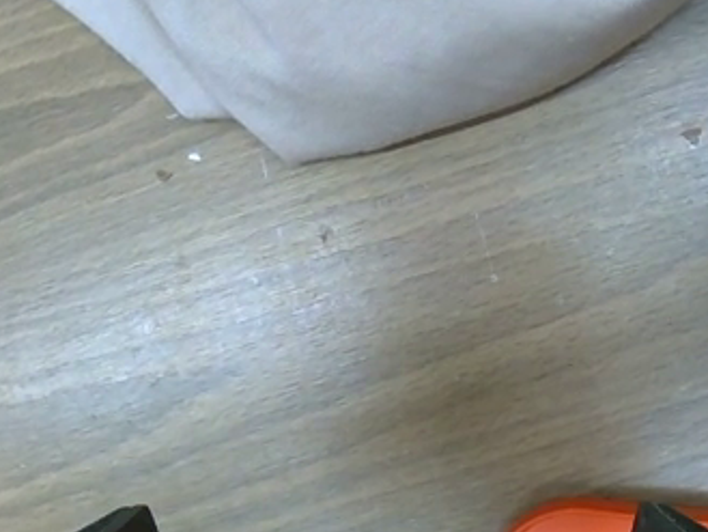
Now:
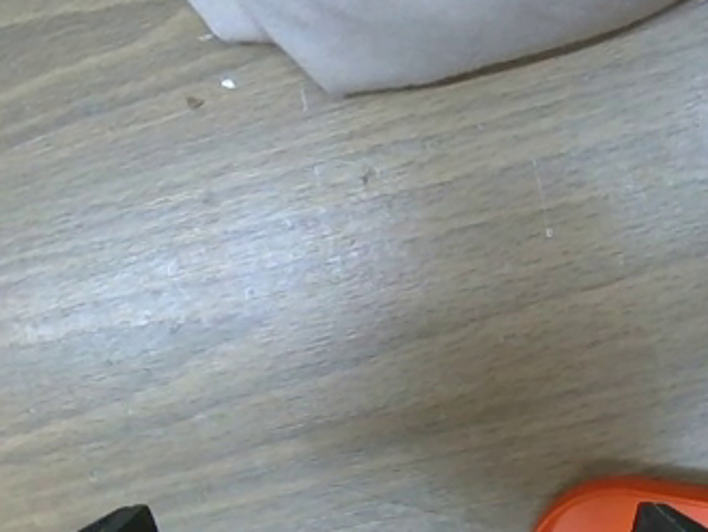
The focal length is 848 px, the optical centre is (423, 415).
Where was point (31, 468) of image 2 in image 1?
[22, 520]
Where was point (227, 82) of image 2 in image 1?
[193, 156]
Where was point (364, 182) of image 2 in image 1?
[323, 240]
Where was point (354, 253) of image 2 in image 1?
[317, 304]
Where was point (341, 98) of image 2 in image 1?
[297, 165]
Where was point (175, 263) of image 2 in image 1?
[152, 322]
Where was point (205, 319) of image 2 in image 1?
[182, 372]
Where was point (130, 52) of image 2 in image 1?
[103, 132]
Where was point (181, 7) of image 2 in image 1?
[148, 90]
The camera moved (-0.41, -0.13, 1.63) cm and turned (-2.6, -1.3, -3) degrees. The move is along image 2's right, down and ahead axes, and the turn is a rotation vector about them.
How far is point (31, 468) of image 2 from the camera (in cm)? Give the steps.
In image 1: (22, 520)
Lens distortion: small
With the camera's turn undone = (22, 520) rotated by (2.6, 1.3, 3) degrees = (43, 460)
Shift in x = 43 - 31 = 12 px
Pixels from centre = 43 - 423 = -380 px
Depth = (focal length * move right - pixels from centre * move ahead) / shift = (848 * (-0.41) - (-380) * 1.63) / 12 = (-347.68 - (-619.4)) / 12 = 271.72 / 12 = 22.6 cm
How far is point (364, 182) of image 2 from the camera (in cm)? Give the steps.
In image 1: (323, 240)
Lens distortion: small
With the camera's turn undone = (323, 240) rotated by (2.6, 1.3, 3) degrees = (352, 195)
Shift in y = 195 - 182 = 13 px
Pixels from centre = 195 - 415 = -220 px
Depth = (focal length * move down - pixels from centre * move ahead) / shift = (848 * (-0.13) - (-220) * 1.63) / 13 = (-110.24 - (-358.6)) / 13 = 248.36 / 13 = 19.1 cm
